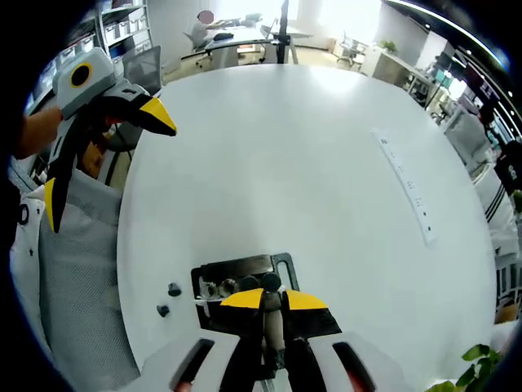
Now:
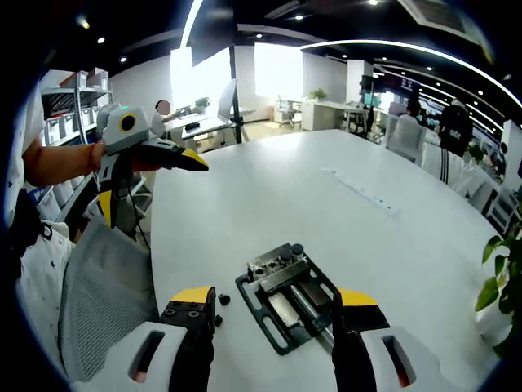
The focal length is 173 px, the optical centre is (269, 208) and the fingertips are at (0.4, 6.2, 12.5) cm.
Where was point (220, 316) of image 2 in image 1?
[168, 308]
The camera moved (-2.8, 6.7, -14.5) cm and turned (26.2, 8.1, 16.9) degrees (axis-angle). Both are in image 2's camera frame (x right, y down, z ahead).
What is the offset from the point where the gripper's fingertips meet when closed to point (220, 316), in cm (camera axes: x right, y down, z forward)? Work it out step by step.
Same point in image 1: (168, 308)
Lens distortion: too large to triangulate
Estimated depth ≈ 21.7 cm
Right of the camera ≈ -7.4 cm
Down from the camera ≈ 16.4 cm
From the fingertips = (right, down, depth) − fingertips = (-7.4, 16.4, 21.7) − (0.4, 6.2, 12.5) = (-7.8, 10.2, 9.2) cm
Between the fingers? no
